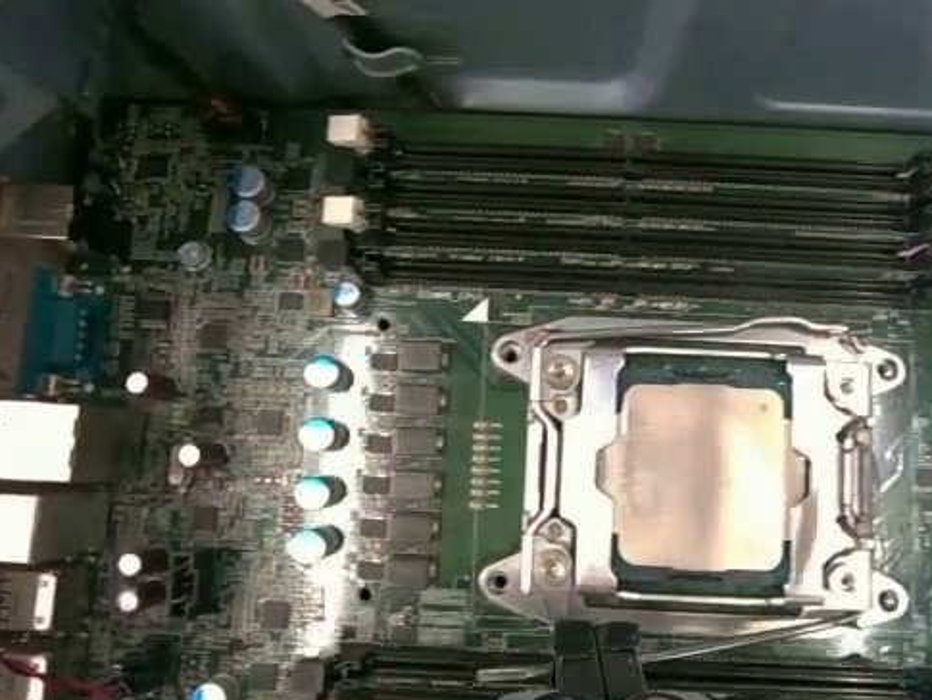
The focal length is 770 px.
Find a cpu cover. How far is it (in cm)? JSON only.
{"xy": [581, 468], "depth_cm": 18.1}
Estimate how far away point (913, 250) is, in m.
0.187
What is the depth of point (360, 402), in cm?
18.8
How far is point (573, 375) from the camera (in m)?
0.184
